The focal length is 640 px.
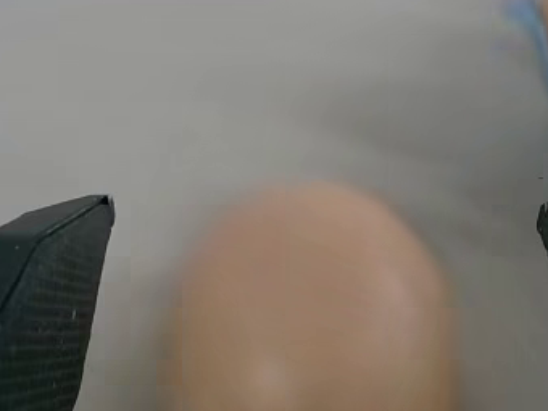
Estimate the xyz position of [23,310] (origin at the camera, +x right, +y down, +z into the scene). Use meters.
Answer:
(-0.027, 0.011, 0.069)

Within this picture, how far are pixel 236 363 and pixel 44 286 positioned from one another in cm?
2.9

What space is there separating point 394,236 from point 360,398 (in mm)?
28

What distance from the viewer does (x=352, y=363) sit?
0.279ft

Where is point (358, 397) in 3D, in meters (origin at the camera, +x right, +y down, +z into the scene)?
(0.011, 0.025, 0.084)

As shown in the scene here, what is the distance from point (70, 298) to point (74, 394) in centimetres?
1.3

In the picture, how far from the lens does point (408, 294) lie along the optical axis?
95 millimetres

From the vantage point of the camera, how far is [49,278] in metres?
0.08

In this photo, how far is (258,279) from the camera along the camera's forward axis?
95 millimetres

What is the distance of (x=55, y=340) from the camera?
78 mm

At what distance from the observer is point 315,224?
0.10 m

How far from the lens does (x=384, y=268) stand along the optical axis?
96mm

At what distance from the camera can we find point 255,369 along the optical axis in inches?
3.39

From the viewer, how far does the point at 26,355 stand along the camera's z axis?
2.74 inches

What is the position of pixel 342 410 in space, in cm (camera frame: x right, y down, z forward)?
(0.9, 2.7, 8.3)
